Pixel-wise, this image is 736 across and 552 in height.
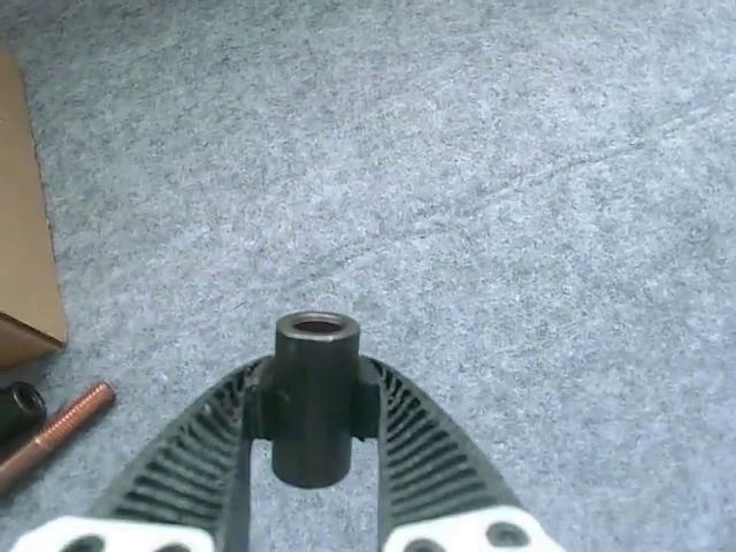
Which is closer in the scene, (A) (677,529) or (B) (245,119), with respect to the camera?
(A) (677,529)

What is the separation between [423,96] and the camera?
0.24 meters

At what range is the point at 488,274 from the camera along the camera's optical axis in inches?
7.92

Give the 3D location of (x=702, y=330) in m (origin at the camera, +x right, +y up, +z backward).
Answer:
(0.119, -0.023, -0.182)

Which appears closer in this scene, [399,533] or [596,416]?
[399,533]

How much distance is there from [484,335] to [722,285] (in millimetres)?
86

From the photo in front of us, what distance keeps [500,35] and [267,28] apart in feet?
0.39

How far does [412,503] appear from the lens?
0.271ft

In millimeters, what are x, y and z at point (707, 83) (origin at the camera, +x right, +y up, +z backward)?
(150, 79, -225)

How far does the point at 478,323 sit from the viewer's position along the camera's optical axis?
19.3cm

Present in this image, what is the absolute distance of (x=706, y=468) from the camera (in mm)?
165

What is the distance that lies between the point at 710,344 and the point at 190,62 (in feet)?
0.85

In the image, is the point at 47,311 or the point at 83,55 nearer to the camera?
the point at 47,311

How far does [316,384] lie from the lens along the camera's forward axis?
111mm

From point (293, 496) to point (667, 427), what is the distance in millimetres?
125

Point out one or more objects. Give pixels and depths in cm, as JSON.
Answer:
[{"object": "black sleeve", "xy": [313, 430], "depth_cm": 11.3}]

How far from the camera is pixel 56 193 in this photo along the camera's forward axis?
241 millimetres

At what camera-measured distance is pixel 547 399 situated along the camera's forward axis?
0.18m
